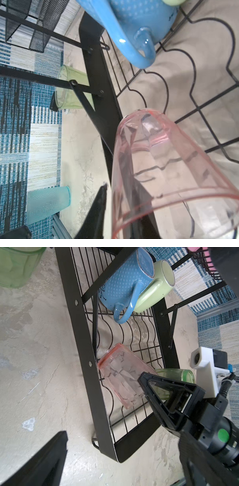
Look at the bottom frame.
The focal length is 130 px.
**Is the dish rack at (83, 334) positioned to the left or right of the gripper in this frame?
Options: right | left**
left

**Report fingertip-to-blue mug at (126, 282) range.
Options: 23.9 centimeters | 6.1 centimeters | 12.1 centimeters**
23.9 centimeters

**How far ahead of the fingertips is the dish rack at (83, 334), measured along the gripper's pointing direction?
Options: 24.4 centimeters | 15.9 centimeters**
15.9 centimeters

